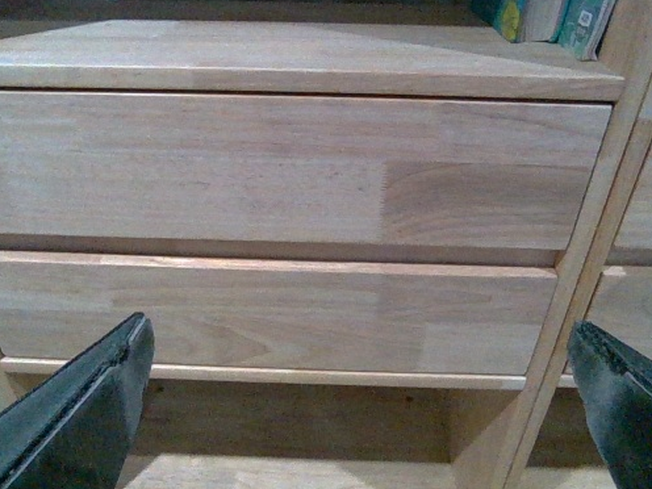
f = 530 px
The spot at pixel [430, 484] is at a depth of 82 centimetres.
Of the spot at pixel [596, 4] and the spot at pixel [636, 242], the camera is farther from the spot at pixel [636, 242].
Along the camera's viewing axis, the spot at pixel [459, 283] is 49 centimetres out.
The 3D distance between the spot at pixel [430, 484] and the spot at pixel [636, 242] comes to 53 centimetres.
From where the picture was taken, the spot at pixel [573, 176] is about 42 centimetres away.
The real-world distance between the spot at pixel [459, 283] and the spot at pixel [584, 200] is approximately 13 centimetres.
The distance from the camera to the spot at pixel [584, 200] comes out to 44 centimetres.
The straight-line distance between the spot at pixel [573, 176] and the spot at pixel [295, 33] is 28 centimetres.
